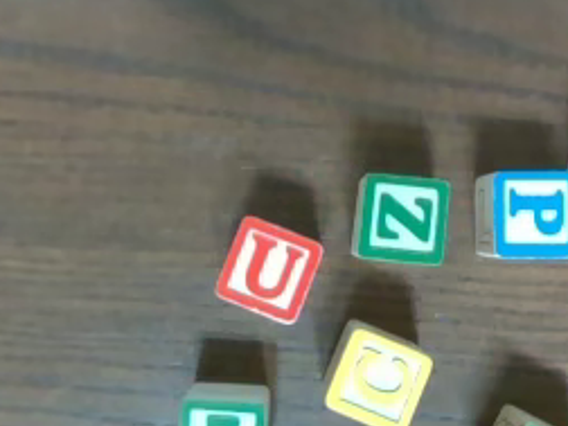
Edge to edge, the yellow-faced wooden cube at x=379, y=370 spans 3 centimeters.
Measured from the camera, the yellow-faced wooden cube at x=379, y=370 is 25 centimeters away.
